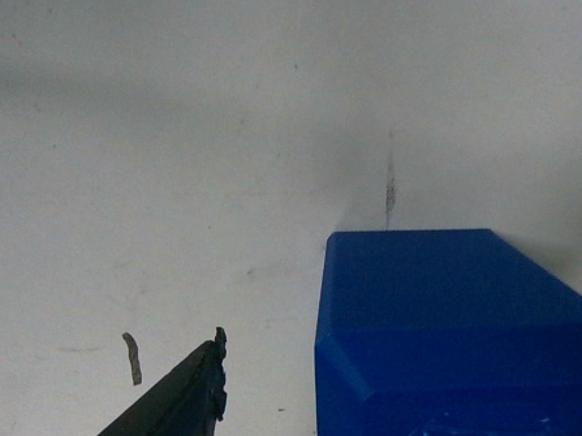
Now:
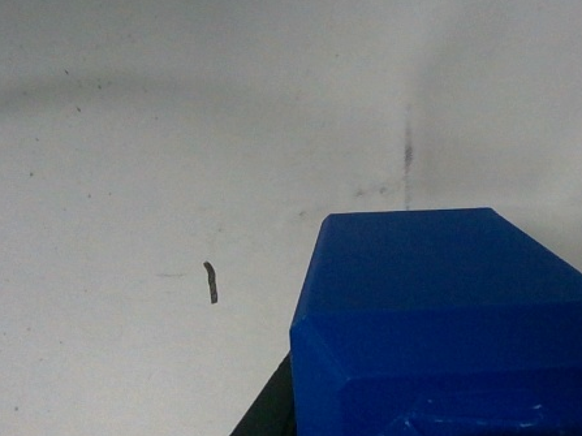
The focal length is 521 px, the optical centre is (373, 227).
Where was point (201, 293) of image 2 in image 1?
[119, 372]
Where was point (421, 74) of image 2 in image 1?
[407, 91]
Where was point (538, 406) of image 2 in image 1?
on the gripper
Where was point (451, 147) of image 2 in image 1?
[446, 187]
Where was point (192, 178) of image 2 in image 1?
[104, 226]
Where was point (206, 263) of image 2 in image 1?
[125, 334]
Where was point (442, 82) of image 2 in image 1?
[435, 102]
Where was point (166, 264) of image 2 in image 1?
[71, 336]
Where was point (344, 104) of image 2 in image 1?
[306, 130]
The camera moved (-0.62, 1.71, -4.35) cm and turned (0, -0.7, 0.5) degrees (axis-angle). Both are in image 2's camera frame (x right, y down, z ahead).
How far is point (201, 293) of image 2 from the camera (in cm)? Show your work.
Match in image 1: (119, 372)
Lens distortion: small
With the camera's turn undone = (119, 372) rotated by (0, 0.7, -0.5) degrees = (128, 373)
Shift in y = 373 - 293 = 80 px
Pixels from centre = 373 - 227 = 146 px
Depth = (focal length * move down - pixels from centre * move ahead) / shift = (521 * 1.71 - 146 * (-4.35)) / 80 = (890.91 - (-635.1)) / 80 = 1526.01 / 80 = 19.1 cm
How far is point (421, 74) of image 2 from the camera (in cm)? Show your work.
Match in image 1: (407, 91)
Lens distortion: small
With the camera's turn undone = (407, 91) rotated by (0, 0.7, -0.5) degrees = (412, 91)
Shift in y = 91 - 74 = 17 px
Pixels from centre = 91 - 227 = -136 px
Depth = (focal length * move down - pixels from centre * move ahead) / shift = (521 * 1.71 - (-136) * (-4.35)) / 17 = (890.91 - 591.6) / 17 = 299.31 / 17 = 17.6 cm
